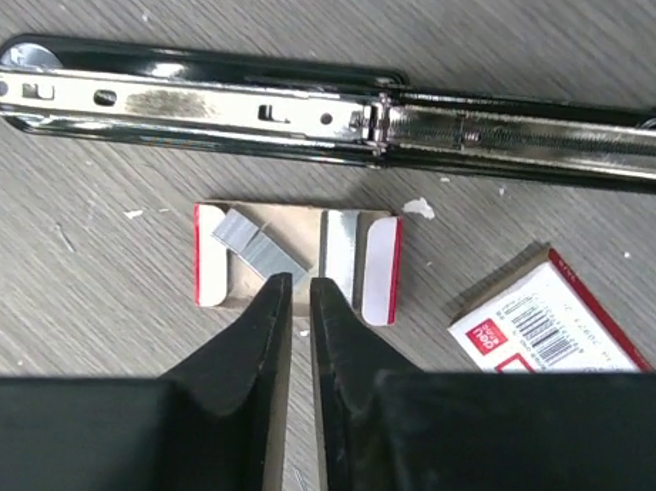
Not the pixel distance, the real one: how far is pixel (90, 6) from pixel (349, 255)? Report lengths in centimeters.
12.8 cm
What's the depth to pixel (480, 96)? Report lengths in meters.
0.163 m
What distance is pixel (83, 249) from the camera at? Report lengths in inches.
8.6 in
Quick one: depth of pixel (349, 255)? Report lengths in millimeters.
194 mm
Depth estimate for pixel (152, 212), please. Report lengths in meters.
0.208 m
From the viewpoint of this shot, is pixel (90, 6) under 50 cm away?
yes
